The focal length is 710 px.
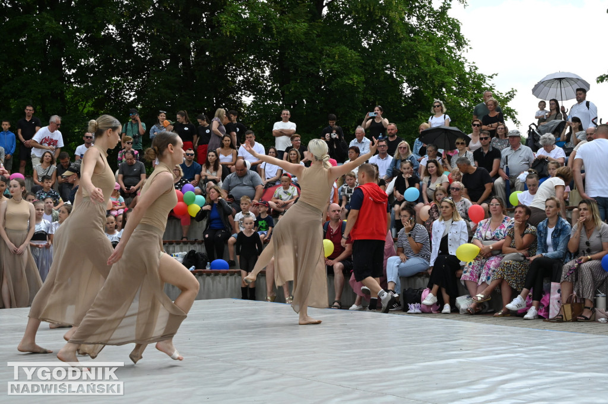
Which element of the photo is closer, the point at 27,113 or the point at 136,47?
the point at 27,113

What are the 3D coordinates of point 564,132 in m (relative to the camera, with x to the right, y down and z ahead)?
(5.62, -1.50, 15.32)

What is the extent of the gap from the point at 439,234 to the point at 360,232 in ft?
6.37

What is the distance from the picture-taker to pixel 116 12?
2312cm

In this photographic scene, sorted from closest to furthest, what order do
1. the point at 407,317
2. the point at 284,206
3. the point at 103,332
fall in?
the point at 103,332 < the point at 407,317 < the point at 284,206

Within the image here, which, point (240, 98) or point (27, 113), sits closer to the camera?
point (27, 113)

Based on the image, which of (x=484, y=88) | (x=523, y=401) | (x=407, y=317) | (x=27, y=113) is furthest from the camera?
(x=484, y=88)

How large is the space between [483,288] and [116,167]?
15.7 metres

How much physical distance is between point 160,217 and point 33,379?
4.56 ft

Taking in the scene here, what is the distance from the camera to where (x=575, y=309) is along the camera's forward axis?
937 cm

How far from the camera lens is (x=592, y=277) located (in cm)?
925

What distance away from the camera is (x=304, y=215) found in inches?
314

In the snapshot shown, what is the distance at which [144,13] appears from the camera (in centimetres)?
2419

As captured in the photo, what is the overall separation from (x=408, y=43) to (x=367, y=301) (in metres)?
15.8

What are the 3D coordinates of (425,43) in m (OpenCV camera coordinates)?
(4.49, -5.89, 26.27)

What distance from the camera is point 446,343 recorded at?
647 centimetres

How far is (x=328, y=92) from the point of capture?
80.4 ft

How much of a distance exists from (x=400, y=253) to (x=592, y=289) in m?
3.38

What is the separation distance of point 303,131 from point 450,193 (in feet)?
39.9

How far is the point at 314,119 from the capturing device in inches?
979

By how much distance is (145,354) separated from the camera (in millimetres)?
5852

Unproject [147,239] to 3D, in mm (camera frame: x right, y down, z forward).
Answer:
(-1127, 269, 5113)
